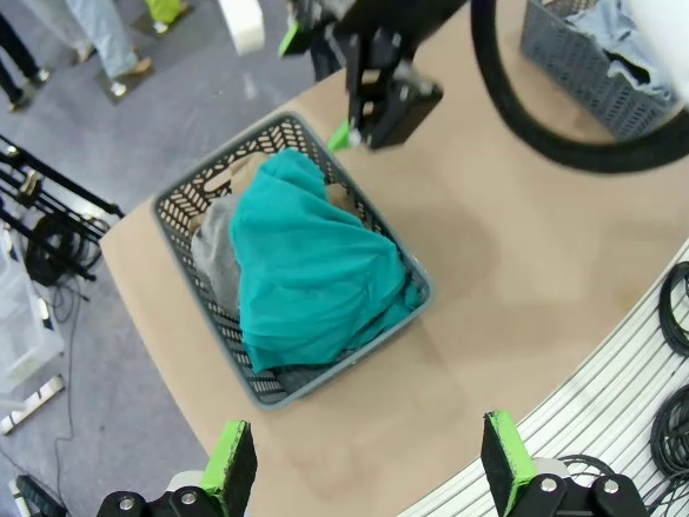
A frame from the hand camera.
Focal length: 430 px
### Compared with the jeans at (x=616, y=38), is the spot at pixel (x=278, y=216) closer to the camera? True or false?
true

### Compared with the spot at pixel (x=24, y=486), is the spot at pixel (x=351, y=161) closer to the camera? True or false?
true

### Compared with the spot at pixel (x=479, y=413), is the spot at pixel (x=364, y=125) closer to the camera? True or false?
true

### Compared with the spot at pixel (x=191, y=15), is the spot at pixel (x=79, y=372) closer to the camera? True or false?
true

